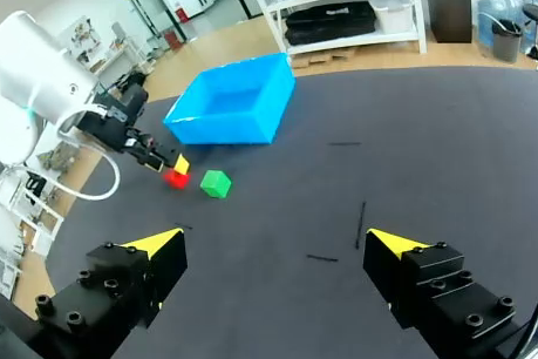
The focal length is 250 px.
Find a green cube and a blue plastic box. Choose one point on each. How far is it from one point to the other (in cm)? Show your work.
Green cube: pixel (217, 184), depth ≈ 35.2 cm
Blue plastic box: pixel (235, 102), depth ≈ 52.9 cm
Difference across the image ≈ 15.3 cm
Depth difference = 52.9 - 35.2 = 17.7 cm
Straight-line distance = √(difference across the image² + depth difference²) = √(15.3² + 17.7²) = 23.4 cm
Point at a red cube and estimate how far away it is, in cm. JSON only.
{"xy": [177, 180], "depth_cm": 40.5}
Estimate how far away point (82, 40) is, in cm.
310.4
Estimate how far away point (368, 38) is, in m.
1.638
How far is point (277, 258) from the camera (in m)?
0.271
